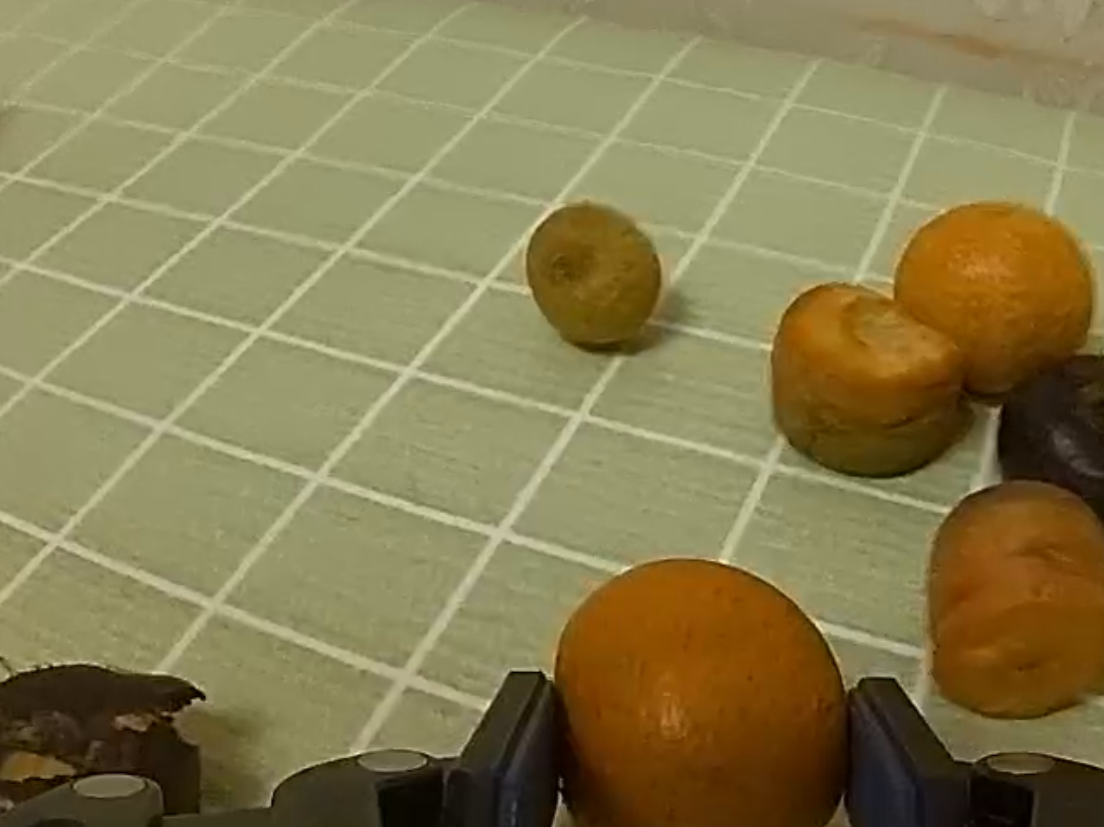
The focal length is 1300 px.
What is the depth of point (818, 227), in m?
0.30
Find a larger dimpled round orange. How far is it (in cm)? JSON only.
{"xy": [702, 720], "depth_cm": 12.9}
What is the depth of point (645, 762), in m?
0.13
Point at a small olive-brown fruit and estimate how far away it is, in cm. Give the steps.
Position in the image: (595, 277)
Edge pixels: (594, 201), (594, 351)
Apparent size = 351 − 201 = 150 px
True size ≈ 3.0 cm
Distance from the camera = focal length × true size / apparent size = 1300 × 3.0 / 150 = 26.0 cm
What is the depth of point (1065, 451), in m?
0.22
